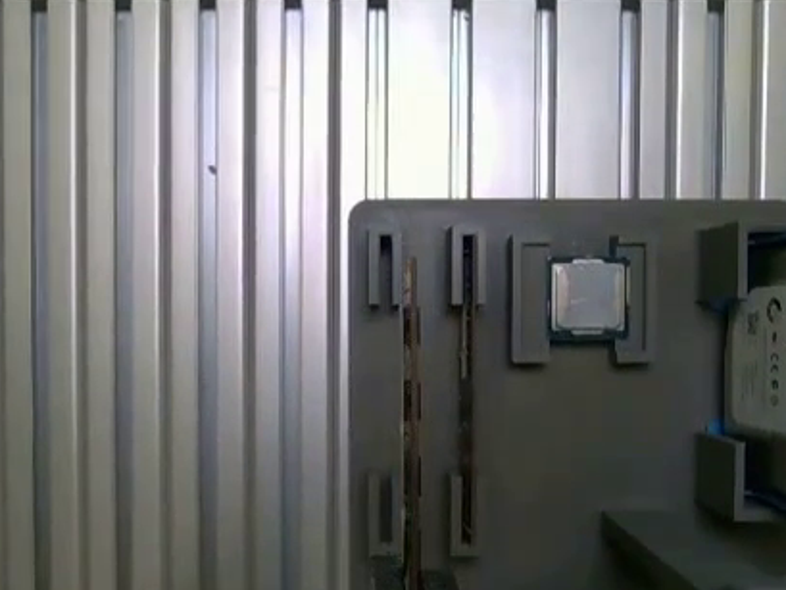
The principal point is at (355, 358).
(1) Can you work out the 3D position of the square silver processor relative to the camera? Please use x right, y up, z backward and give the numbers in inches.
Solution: [4.0, 1.2, -13.2]
